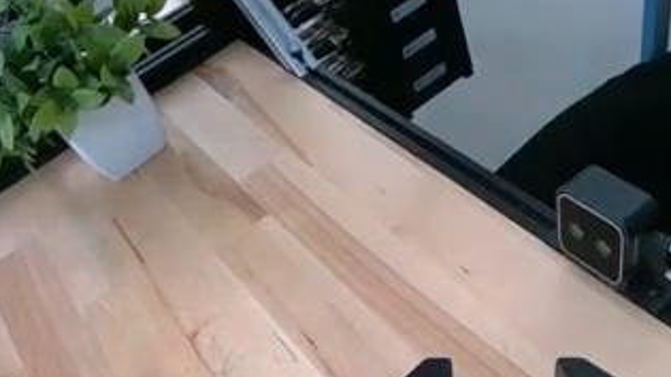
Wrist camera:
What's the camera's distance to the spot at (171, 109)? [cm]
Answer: 60.6
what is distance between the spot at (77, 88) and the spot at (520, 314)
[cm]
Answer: 30.9
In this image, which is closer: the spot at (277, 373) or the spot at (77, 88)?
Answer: spot at (277, 373)
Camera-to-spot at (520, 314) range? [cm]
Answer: 34.8
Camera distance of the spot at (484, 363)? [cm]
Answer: 33.6
